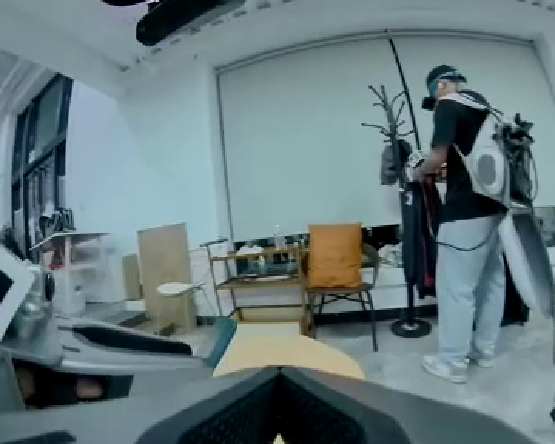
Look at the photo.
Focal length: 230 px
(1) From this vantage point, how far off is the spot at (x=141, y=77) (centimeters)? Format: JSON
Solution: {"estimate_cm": 218.3}
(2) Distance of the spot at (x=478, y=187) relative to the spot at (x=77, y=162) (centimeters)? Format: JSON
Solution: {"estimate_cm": 384.3}
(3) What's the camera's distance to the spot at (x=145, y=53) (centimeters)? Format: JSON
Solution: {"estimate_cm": 205.9}
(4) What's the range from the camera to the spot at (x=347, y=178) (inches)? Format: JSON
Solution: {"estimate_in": 73.9}
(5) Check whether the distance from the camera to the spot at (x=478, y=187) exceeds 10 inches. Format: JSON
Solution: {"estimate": true}
